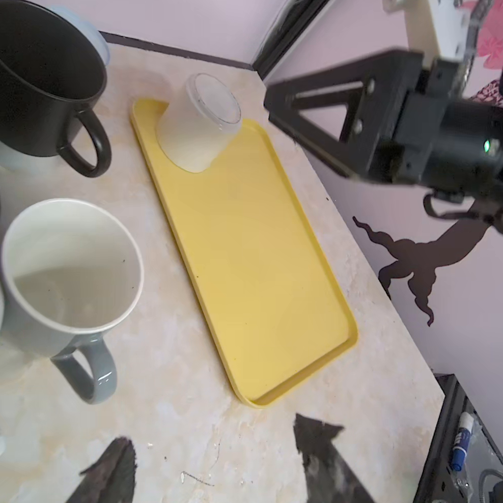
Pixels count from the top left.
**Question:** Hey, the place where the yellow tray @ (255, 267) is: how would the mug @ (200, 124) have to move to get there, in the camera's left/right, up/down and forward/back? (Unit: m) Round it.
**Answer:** right by 0.07 metres / down by 0.15 metres / forward by 0.06 metres

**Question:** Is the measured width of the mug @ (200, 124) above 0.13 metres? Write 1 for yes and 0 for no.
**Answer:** 0

